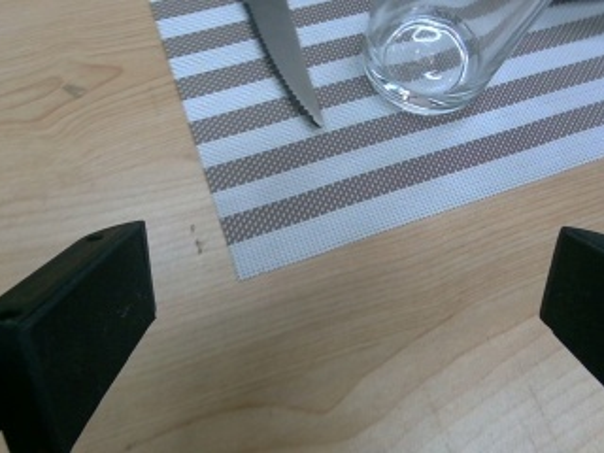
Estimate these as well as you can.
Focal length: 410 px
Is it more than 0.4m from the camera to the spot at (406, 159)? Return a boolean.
False
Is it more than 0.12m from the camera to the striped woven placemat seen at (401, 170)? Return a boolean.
True
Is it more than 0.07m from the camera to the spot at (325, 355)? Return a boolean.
True
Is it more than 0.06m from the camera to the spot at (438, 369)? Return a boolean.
True
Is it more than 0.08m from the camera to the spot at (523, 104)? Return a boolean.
True
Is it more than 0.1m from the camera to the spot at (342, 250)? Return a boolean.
True
